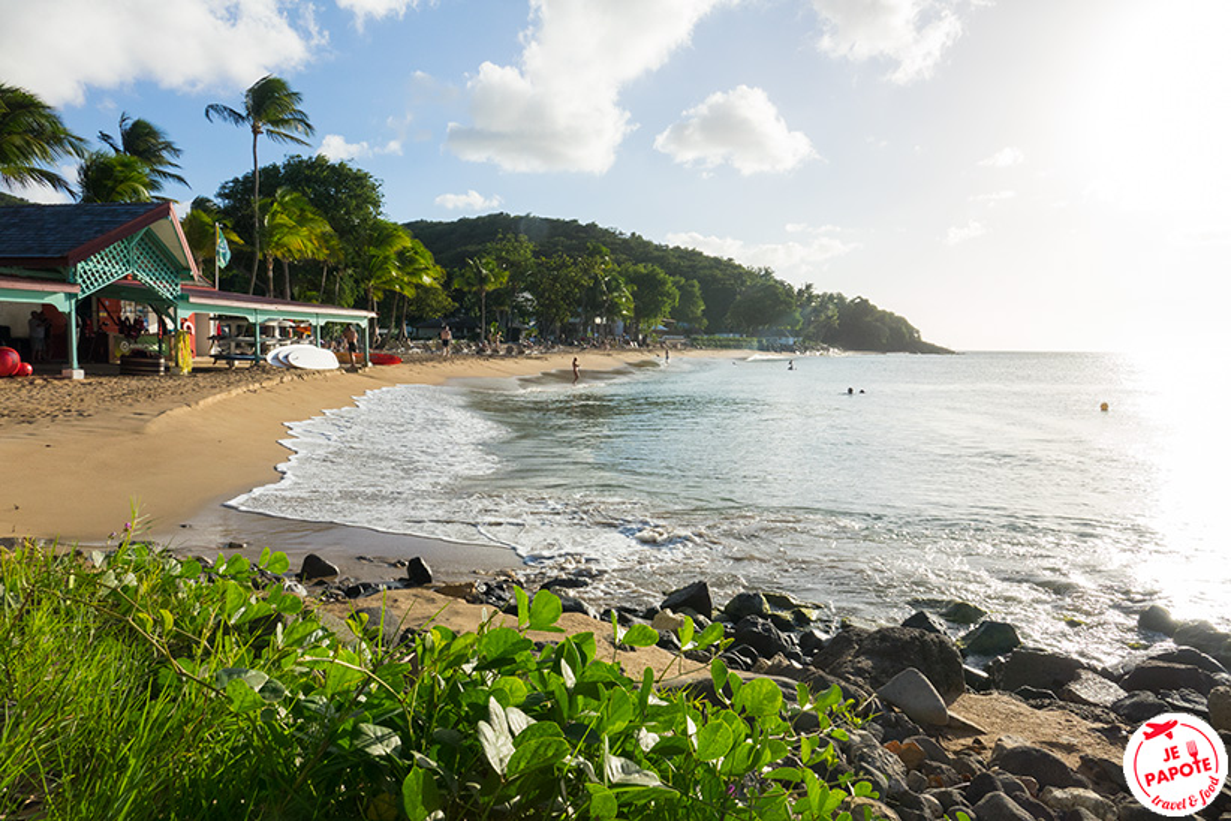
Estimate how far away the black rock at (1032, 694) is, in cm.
489.1
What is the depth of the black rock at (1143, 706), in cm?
444.9
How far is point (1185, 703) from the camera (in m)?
4.72
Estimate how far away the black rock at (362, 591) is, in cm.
603.1
